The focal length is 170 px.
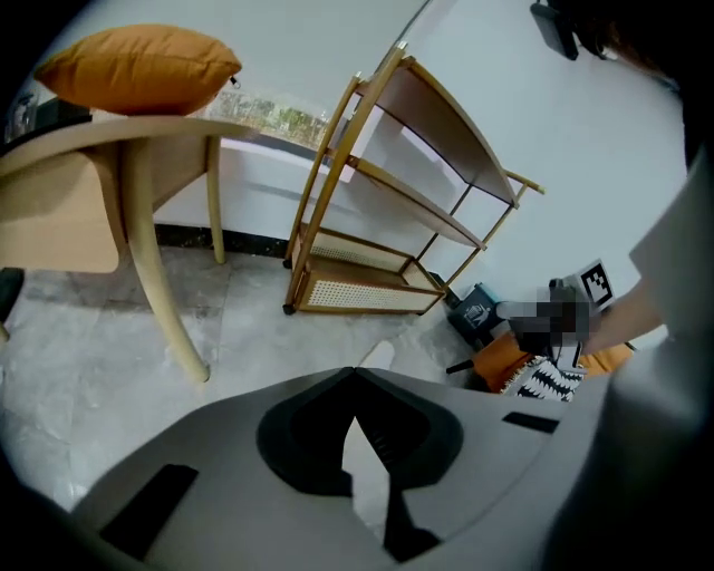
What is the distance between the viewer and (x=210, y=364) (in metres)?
0.30

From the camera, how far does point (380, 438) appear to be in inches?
2.97

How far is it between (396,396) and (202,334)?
0.49 m

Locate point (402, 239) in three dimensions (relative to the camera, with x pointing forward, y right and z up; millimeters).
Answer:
(839, 250, 244)

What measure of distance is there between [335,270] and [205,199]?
1.800 feet

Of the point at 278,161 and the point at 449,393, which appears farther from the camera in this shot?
the point at 278,161

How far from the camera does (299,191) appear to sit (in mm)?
509

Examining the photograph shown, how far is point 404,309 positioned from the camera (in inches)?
27.94

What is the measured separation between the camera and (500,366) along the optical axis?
420 mm

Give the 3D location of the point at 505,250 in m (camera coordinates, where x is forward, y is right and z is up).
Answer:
(0.861, 0.981, 0.232)

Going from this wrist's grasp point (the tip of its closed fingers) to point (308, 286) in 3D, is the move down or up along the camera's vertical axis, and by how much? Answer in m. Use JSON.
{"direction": "up", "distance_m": 0.054}

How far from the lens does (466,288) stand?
105.9cm

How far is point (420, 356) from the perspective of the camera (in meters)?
0.65

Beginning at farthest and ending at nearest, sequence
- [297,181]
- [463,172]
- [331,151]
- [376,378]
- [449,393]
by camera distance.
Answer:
1. [463,172]
2. [297,181]
3. [331,151]
4. [376,378]
5. [449,393]

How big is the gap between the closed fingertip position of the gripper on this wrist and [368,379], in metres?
0.02

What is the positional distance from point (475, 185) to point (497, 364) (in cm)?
73.4

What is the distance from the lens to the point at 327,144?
1.328 ft

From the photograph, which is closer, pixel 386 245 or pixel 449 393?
pixel 449 393

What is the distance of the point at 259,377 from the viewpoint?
0.34 m

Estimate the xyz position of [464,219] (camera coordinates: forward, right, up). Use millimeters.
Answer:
(906, 693, 421)

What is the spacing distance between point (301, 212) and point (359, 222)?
0.26 metres

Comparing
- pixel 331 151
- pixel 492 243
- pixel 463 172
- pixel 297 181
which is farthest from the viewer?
pixel 492 243

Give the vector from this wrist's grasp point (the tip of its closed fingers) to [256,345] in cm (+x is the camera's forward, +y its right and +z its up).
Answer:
(28.6, -26.5, -10.2)

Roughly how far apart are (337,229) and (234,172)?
0.42 meters

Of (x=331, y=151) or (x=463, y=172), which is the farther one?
(x=463, y=172)

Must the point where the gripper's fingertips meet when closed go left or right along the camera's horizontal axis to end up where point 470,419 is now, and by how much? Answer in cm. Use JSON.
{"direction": "right", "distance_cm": 3.3}

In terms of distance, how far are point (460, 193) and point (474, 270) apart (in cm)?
54.7
